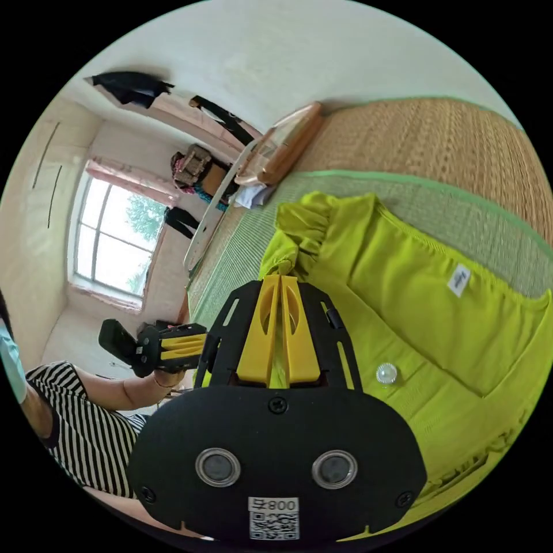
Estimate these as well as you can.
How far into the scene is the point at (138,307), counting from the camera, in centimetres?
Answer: 387.3
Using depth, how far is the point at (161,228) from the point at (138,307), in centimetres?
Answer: 255.4
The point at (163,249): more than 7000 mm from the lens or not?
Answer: No.
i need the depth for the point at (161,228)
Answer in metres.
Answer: 3.431
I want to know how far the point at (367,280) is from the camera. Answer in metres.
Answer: 0.309
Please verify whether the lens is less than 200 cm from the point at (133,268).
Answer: No.
